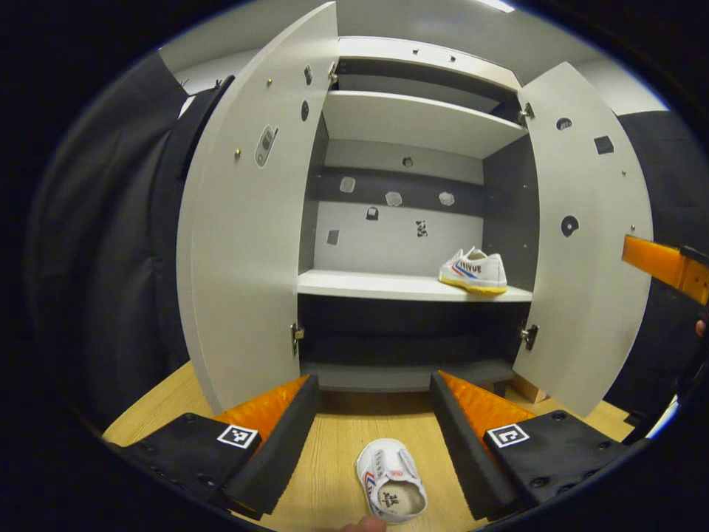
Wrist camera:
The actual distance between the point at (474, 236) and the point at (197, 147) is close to 69 cm.
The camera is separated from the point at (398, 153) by 59 cm.
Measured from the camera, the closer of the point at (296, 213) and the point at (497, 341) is the point at (296, 213).
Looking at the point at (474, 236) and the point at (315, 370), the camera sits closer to the point at (315, 370).
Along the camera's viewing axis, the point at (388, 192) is 62 cm out.
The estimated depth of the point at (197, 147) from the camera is 11 cm.
